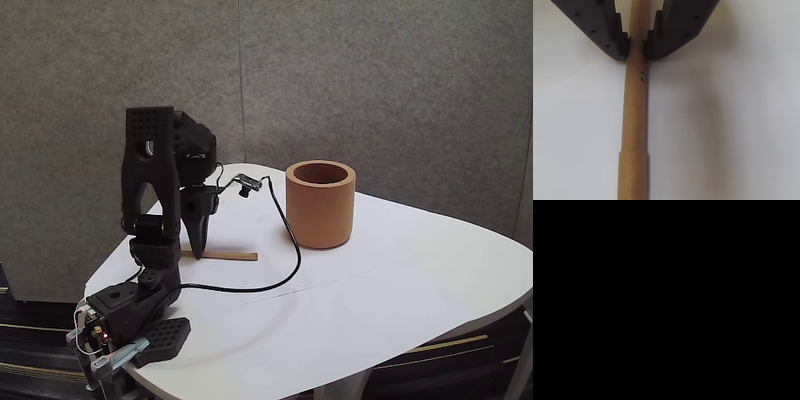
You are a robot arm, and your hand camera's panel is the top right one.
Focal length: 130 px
Question: Given 1.7 inches, is point x=536, y=177 nearer the camera than that? Return a boolean.
Answer: false

Question: Need depth of point x=711, y=172 from the camera.
Answer: 3.6 inches

Question: What's the distance from my viewpoint to point x=777, y=172?
Answer: 3.6 inches

Question: What's the length of the vector from point x=538, y=184 to point x=536, y=177?
Answer: 0.2 inches

Question: Work out how far point x=543, y=175 is from the camera's viewpoint.
Answer: 3.5 inches

Question: the depth at point x=538, y=184?
Answer: 3.5 inches

